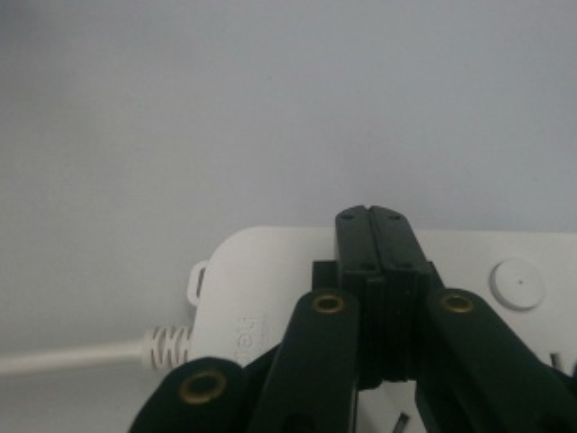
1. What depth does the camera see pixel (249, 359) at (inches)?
3.9 in
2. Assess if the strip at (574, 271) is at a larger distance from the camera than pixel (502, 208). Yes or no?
No
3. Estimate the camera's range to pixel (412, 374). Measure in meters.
0.075 m
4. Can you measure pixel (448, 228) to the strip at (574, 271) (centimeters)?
4.8 cm
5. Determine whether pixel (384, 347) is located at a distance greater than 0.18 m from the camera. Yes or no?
No
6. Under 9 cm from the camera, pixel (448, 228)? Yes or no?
No
